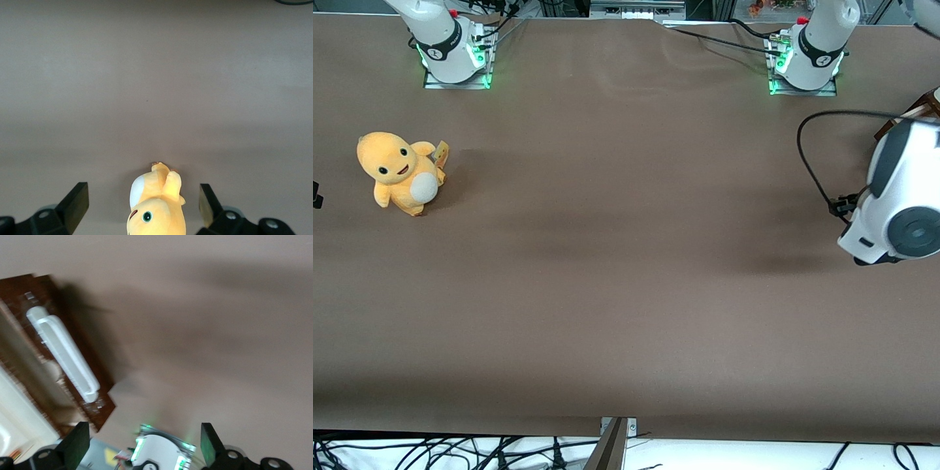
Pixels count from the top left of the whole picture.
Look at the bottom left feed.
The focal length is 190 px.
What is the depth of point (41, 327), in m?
0.324
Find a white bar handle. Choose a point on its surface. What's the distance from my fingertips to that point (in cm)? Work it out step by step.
Where the fingertips would meet: pixel (143, 416), depth: about 16.3 cm
White bar handle: pixel (63, 355), depth: about 35.3 cm
Ahead = object depth - fingertip depth = 35.3 - 16.3 = 19.0 cm
Right of the fingertips: about -16.5 cm
Down from the fingertips: about -5.2 cm
Total distance = sqrt(ahead^2 + right^2 + down^2) = sqrt(19.0^2 + (-16.5)^2 + (-5.2)^2) = 25.7 cm
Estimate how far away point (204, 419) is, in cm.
54.5
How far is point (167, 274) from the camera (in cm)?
35.1
